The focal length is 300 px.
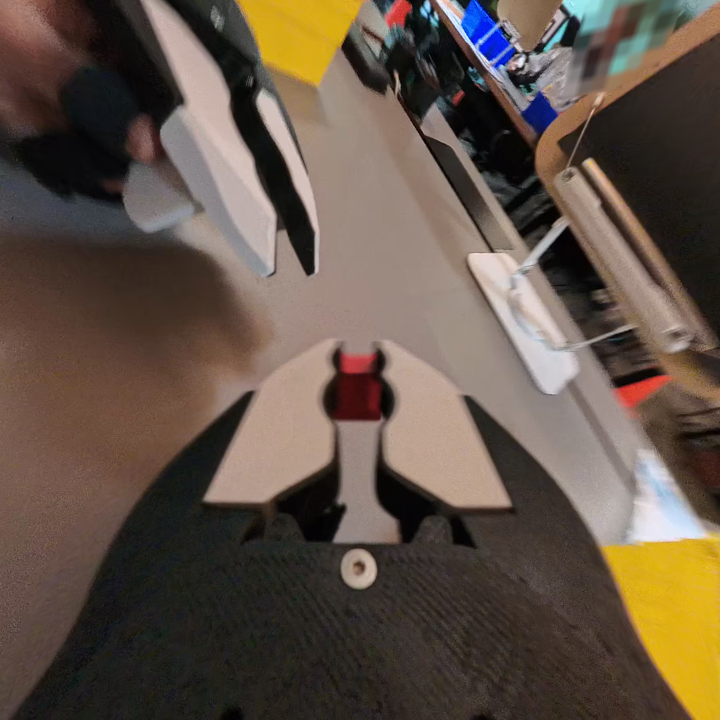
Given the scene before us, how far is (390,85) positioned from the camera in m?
0.558

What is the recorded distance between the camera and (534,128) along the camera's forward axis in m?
1.452

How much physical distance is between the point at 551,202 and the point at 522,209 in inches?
11.10

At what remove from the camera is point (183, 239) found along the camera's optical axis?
0.656 ft

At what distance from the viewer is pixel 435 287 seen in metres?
0.354

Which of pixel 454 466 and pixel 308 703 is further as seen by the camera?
pixel 454 466

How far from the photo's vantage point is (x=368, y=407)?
0.135 metres

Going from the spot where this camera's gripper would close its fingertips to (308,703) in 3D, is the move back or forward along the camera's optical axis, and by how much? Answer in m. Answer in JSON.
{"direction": "back", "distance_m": 0.108}

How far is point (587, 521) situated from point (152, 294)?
1.499ft

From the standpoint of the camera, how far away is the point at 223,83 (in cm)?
11.9

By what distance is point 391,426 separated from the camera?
84mm

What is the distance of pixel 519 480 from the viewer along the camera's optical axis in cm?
7.0

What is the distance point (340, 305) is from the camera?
0.254 metres

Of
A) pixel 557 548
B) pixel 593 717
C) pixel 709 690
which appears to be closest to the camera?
pixel 593 717

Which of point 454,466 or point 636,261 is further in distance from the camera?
point 636,261

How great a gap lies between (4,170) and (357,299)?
22.0 centimetres

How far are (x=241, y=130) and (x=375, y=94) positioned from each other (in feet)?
1.617

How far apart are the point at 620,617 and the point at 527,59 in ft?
8.571

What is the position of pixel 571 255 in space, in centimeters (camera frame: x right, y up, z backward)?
(134.9, 66.3, -192.6)

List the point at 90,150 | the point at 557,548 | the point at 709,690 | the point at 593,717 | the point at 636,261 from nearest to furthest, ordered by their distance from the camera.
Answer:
the point at 593,717
the point at 557,548
the point at 90,150
the point at 709,690
the point at 636,261

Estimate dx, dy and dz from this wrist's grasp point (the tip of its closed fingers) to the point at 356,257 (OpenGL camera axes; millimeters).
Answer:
(-3, 92, -147)

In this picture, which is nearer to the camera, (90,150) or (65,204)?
(90,150)

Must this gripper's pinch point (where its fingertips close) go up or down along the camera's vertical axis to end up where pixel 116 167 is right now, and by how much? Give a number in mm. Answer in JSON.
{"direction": "up", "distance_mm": 72}

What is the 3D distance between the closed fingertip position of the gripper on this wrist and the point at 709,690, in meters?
0.250

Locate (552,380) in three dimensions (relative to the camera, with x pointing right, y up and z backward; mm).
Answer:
(267, -29, -418)

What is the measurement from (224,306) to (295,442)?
148 mm

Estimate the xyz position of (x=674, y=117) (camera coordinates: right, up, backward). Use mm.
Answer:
(291, 224, -280)
